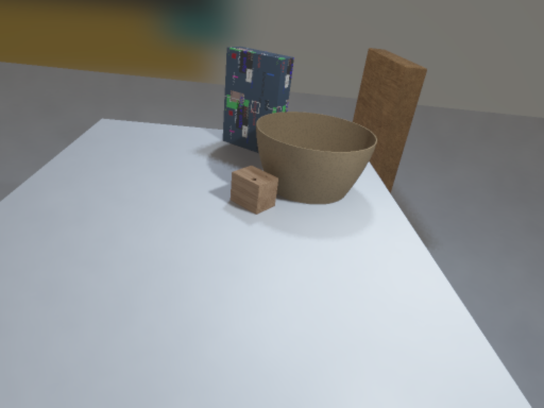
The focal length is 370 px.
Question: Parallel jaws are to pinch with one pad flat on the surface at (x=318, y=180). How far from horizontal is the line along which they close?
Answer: 16 deg

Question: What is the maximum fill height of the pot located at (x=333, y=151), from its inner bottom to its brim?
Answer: 5 inches

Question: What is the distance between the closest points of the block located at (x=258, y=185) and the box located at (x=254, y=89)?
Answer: 8 inches

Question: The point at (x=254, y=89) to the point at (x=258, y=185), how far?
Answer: 14 inches

